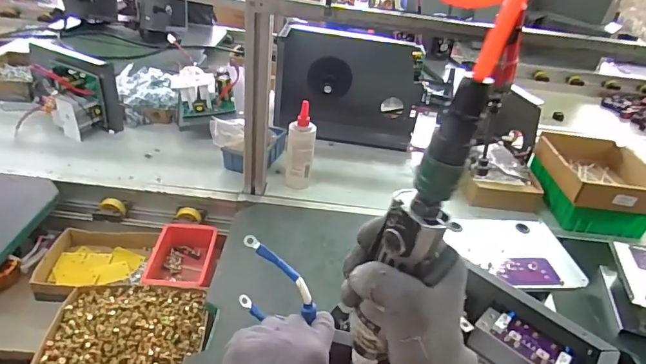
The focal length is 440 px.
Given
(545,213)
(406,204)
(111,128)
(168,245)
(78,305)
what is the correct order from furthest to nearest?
(111,128)
(545,213)
(168,245)
(78,305)
(406,204)

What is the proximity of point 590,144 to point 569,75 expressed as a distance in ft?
2.926

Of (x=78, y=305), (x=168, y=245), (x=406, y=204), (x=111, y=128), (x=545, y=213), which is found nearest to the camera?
(x=406, y=204)

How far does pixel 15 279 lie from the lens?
2.397ft

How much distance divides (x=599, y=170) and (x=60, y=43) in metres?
1.570

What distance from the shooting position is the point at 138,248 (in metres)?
0.818

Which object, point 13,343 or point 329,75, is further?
point 329,75

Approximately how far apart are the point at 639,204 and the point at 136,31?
5.229ft

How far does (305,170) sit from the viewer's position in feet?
2.874

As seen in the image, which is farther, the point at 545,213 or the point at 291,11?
the point at 545,213

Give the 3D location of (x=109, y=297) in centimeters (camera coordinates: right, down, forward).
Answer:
(-32.1, 17.4, 66.8)

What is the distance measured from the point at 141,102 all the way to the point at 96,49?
0.575m

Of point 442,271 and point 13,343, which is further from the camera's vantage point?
point 13,343

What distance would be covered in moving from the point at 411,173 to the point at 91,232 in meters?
0.664

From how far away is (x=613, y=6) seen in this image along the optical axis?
174.8 cm

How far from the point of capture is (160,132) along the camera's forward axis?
41.56 inches

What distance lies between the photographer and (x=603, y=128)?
5.188 feet

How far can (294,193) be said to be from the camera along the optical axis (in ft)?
2.915

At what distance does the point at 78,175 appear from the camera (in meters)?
0.867

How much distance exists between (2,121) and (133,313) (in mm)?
687

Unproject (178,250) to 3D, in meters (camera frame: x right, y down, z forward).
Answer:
(-0.266, 0.125, 0.817)

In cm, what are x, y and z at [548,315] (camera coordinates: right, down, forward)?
(24.9, 14.7, 49.0)

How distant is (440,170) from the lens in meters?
0.264
